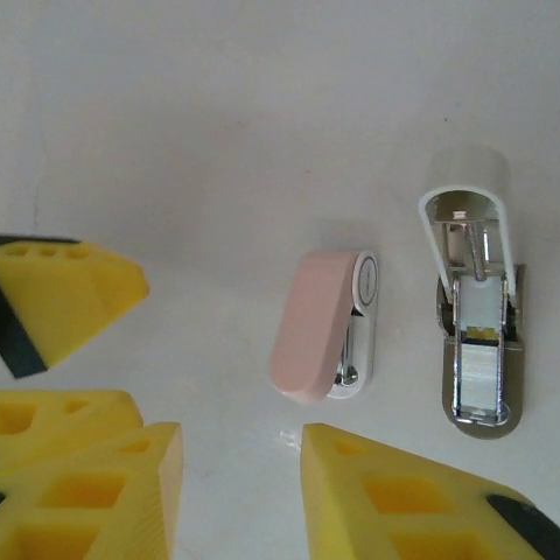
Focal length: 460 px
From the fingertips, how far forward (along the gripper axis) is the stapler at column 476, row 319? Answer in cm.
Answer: The stapler at column 476, row 319 is 7.0 centimetres ahead.
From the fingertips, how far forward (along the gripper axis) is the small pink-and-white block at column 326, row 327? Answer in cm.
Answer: The small pink-and-white block at column 326, row 327 is 8.0 centimetres ahead.
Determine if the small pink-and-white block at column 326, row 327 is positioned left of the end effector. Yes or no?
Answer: No.
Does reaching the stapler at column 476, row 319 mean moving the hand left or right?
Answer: Right for the stapler at column 476, row 319.
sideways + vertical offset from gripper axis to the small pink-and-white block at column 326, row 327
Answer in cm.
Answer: It's 3.2 centimetres to the right and 2.3 centimetres down in the gripper's frame.
